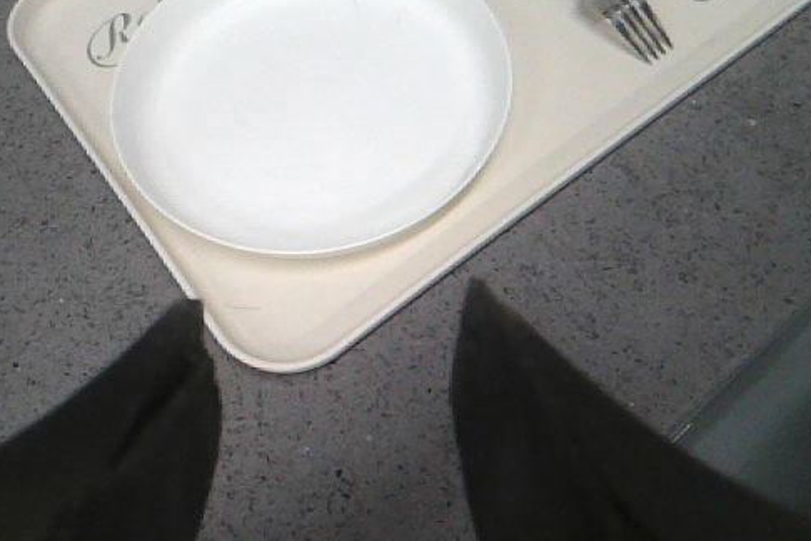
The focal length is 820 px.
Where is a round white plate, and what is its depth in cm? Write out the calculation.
Pixel: (312, 94)
Edges: (114, 96), (509, 96)
Size in the image = 509 − 114 = 395 px
True size ≈ 18.2 cm
Distance from the camera = focal length × true size / size in the image = 820 × 18.2 / 395 = 37.8 cm
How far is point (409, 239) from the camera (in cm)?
34.3
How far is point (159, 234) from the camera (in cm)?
35.3
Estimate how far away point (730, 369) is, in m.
0.303
